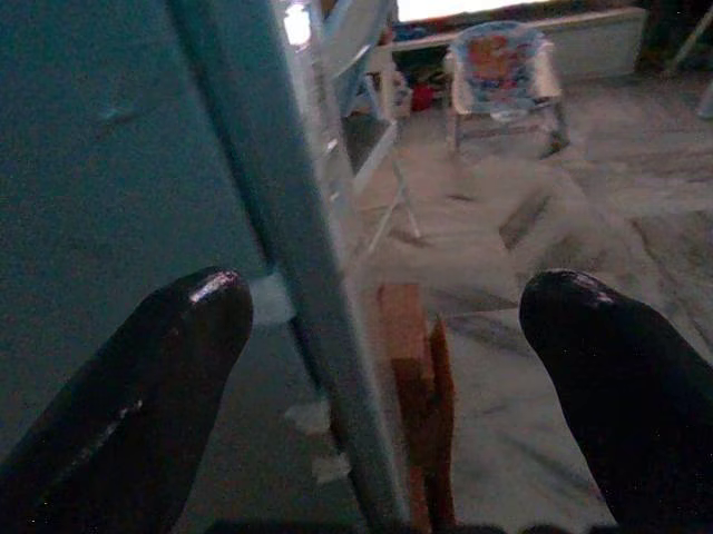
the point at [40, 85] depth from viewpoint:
18 cm
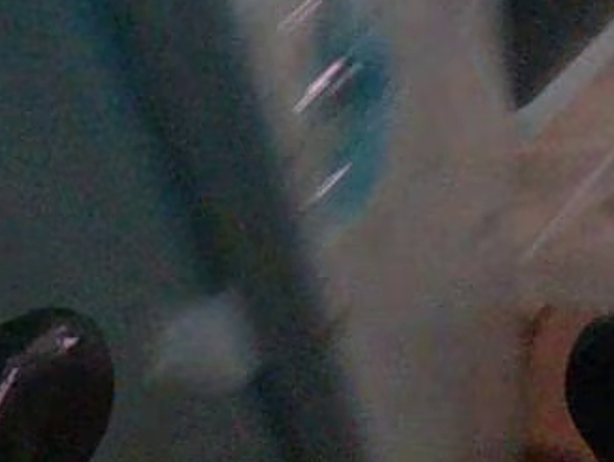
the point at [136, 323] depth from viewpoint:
26 cm
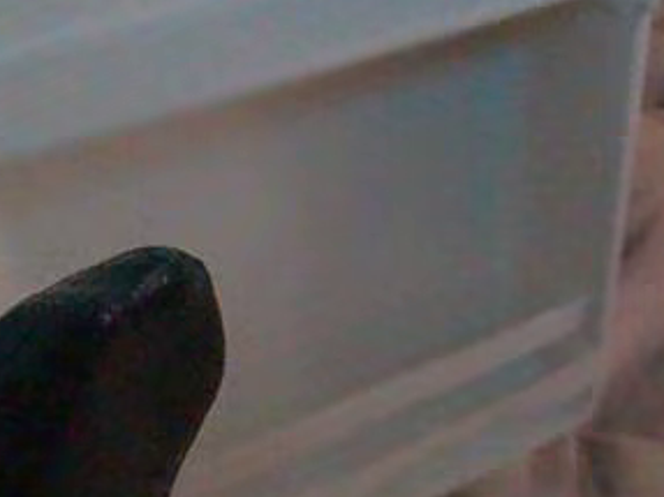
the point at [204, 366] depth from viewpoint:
10 cm
